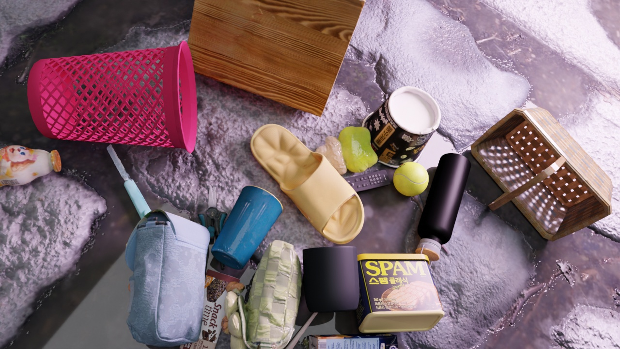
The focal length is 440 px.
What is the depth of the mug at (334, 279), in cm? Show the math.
Edge pixels: (330, 246), (330, 312)
Actual span parallel to the image plane: about 10.3 cm
Apparent span = 312 - 246 = 66 px
Distance = focal length * actual span / apparent span = 440 * 10.3 / 66 = 68.7 cm
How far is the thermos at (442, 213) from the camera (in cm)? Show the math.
Edge pixels: (460, 154), (429, 260)
Actual span parallel to the image plane: about 20.6 cm
Apparent span = sqrt((460 - 429)^2 + (260 - 154)^2) = 110 px
Distance = focal length * actual span / apparent span = 440 * 20.6 / 110 = 82.4 cm
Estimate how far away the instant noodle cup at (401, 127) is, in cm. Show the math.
Edge pixels: (378, 161), (438, 105)
Actual span parallel to the image plane: about 16.0 cm
Apparent span = sqrt((438 - 378)^2 + (161 - 105)^2) = 82 px
Distance = focal length * actual span / apparent span = 440 * 16.0 / 82 = 85.9 cm
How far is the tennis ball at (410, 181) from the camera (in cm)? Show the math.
Edge pixels: (393, 179), (429, 179)
Actual span parallel to the image plane: about 6.8 cm
Apparent span = 429 - 393 = 36 px
Distance = focal length * actual span / apparent span = 440 * 6.8 / 36 = 83.1 cm
